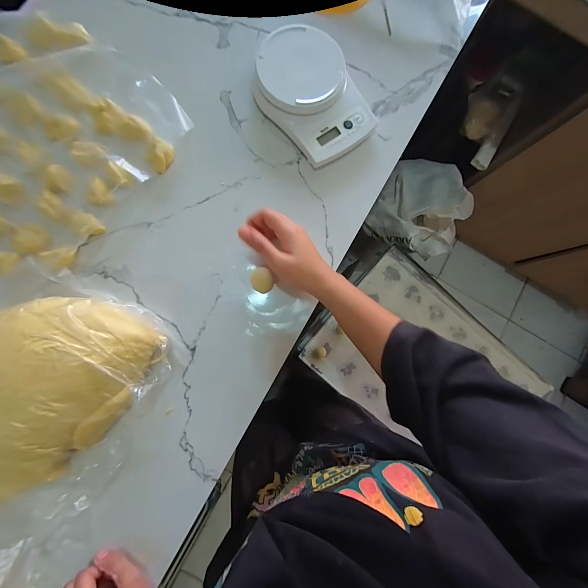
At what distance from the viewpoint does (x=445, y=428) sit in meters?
0.258

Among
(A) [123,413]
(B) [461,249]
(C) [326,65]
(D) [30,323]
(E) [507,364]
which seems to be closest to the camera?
(D) [30,323]

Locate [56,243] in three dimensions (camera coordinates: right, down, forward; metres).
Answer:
(-0.311, -0.067, 0.346)

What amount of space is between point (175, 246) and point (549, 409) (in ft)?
1.498

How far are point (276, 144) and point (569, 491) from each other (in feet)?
1.517

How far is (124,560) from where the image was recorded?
1.053 ft

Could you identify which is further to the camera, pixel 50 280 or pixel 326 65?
pixel 326 65

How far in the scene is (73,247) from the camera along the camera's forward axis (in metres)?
0.352

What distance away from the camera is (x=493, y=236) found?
3.789ft

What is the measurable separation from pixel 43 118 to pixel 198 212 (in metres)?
0.238

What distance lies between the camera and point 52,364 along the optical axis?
0.285 metres

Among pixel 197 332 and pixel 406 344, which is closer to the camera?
pixel 406 344

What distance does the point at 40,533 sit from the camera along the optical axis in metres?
0.284

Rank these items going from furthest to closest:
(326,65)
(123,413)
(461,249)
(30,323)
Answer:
(461,249), (326,65), (123,413), (30,323)

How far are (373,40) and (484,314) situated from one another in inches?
49.71

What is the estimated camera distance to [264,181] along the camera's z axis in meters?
0.395

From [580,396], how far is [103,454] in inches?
70.45

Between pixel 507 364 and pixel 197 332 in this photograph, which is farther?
pixel 507 364

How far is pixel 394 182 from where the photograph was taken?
0.840 meters

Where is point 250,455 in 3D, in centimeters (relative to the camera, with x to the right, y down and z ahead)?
(-9.7, 35.7, 58.2)

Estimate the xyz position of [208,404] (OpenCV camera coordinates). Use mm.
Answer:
(-118, 152, 362)

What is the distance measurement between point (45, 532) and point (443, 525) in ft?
1.302

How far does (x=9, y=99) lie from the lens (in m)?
0.352
